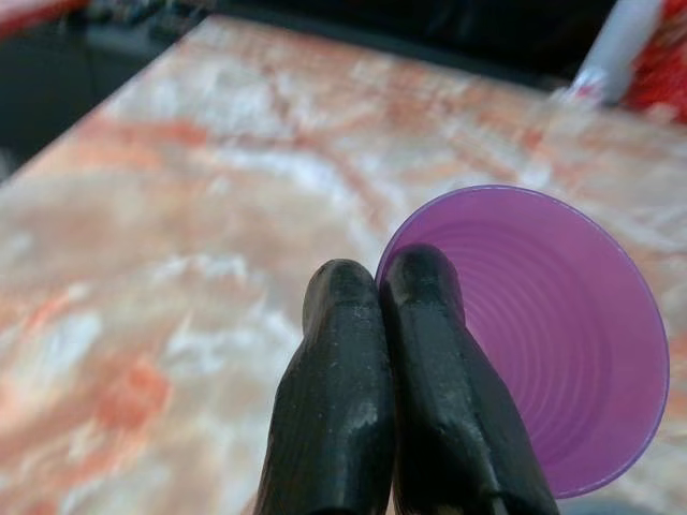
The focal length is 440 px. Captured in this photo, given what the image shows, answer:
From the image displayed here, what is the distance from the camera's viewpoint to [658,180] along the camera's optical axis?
1.756ft

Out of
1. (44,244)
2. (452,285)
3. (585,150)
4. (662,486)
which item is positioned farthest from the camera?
(585,150)

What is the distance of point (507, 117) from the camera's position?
1.931 feet

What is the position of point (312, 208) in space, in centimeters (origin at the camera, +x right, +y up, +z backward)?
(-2.7, 4.1, -36.1)

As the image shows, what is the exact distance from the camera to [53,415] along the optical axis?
8.16 inches

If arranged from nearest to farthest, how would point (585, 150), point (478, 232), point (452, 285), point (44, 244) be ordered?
point (452, 285)
point (478, 232)
point (44, 244)
point (585, 150)

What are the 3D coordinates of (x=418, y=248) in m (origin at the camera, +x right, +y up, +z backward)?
(0.017, 0.002, -0.102)

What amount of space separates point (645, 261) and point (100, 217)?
462mm

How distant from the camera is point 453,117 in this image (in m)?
0.550

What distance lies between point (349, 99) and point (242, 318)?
357 mm

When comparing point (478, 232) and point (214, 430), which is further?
point (214, 430)

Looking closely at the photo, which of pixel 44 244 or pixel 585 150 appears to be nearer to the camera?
pixel 44 244

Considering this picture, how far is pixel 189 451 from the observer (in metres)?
0.207

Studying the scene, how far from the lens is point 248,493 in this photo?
0.652 feet

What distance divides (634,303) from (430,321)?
72mm

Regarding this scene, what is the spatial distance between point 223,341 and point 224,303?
0.095ft

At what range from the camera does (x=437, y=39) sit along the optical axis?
38.33 inches

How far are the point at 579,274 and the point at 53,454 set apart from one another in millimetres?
229

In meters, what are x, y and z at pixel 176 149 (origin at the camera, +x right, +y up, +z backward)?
(-0.152, 0.098, -0.387)

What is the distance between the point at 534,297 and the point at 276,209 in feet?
0.820

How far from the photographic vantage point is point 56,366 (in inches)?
8.85

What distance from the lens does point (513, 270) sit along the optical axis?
0.135m

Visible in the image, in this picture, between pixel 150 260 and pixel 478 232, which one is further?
pixel 150 260
